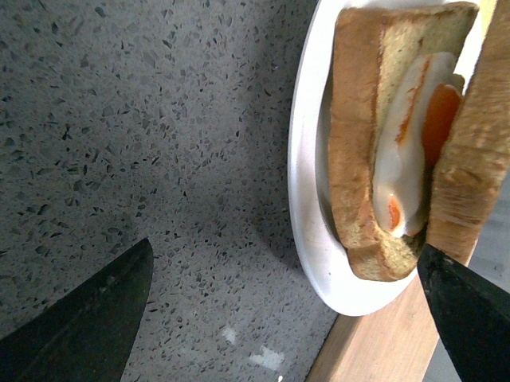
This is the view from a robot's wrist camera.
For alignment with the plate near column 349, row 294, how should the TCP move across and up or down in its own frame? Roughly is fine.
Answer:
4 centimetres to the right, then 6 centimetres down
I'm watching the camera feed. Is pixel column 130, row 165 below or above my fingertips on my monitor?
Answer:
above
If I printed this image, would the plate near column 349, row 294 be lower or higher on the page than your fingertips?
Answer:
lower
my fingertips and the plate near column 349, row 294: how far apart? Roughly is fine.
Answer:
7 centimetres
